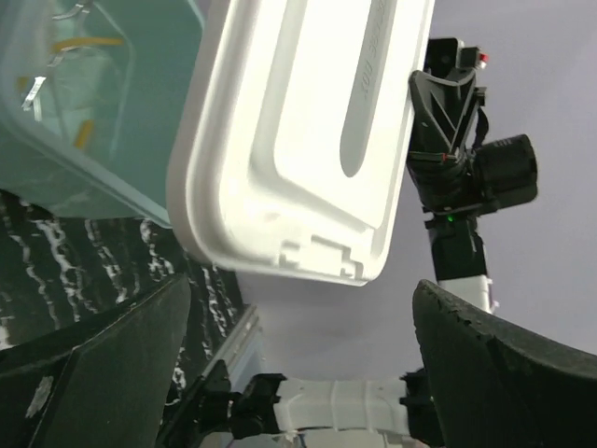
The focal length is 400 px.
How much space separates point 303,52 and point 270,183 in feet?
0.190

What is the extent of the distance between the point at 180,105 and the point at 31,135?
0.240 metres

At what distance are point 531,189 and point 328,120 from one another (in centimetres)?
31.9

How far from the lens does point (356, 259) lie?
0.836 ft

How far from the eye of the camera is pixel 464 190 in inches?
17.06

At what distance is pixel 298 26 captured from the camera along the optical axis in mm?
165

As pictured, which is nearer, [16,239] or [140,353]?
[140,353]

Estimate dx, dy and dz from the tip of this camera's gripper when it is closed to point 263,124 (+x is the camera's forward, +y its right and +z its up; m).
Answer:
(0.009, -0.013, 0.058)

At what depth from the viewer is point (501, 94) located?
0.677m

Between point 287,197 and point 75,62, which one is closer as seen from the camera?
point 287,197

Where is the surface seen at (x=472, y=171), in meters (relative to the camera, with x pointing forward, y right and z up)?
(0.426, 0.186, 0.056)

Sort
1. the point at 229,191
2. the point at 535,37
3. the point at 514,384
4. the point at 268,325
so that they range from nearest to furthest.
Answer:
the point at 514,384
the point at 229,191
the point at 535,37
the point at 268,325

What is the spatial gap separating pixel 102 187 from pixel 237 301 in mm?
562

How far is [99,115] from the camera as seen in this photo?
0.497 m

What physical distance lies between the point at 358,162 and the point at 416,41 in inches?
5.11

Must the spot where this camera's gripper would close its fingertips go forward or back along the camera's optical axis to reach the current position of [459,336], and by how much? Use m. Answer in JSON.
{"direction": "back", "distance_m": 0.050}

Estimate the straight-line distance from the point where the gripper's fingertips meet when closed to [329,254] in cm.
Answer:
8.0

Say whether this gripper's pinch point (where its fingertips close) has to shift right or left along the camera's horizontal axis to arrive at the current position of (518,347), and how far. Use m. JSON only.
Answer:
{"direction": "right", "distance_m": 0.043}

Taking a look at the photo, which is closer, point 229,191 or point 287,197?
point 229,191

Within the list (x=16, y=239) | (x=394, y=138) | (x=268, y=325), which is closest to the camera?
(x=394, y=138)

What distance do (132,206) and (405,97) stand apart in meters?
0.244

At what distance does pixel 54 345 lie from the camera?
0.256ft

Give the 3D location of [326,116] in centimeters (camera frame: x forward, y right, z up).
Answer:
(19.9, 1.4, 5.3)

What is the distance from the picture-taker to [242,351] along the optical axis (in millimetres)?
847

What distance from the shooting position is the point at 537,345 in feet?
0.258

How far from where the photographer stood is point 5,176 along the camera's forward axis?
1.128 ft

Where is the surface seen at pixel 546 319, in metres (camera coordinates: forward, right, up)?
(0.783, 0.491, -0.189)
